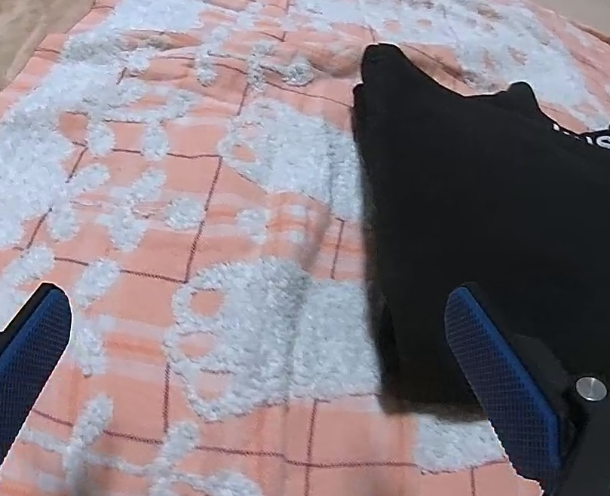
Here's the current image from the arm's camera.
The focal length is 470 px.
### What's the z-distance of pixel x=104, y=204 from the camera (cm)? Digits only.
22.0

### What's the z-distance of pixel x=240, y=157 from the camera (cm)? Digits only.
25.4

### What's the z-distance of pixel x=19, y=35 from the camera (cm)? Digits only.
27.4

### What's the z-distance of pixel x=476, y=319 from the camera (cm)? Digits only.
9.8

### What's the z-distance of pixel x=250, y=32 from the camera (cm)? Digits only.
31.4

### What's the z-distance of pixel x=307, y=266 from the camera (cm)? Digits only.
22.7

